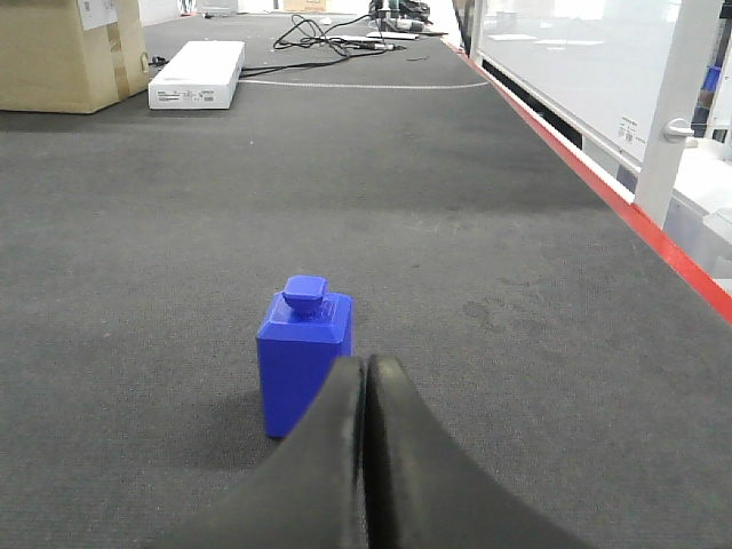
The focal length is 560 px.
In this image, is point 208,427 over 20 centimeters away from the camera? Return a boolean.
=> True
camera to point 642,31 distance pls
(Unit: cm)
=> 69.4 centimeters.
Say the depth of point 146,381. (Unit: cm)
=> 36.4 centimeters.
